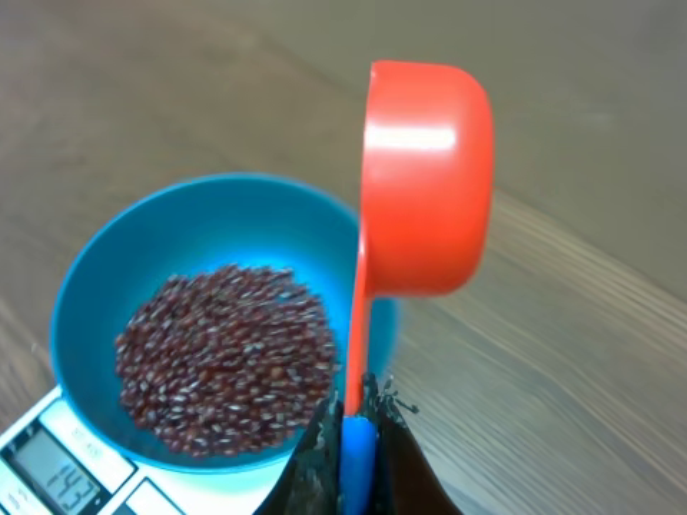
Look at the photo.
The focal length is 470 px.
the white scale at (49, 471) left/right of gripper: left
sideways and up-down end effector shift to the orange scoop at (427, 148): right: 0.5 inches, up: 2.0 inches
the blue bowl at (246, 219) left or right of hand: left
Gripper-view vertical move to the white scale at (49, 471): down
depth at the orange scoop at (427, 148): 3.9 inches
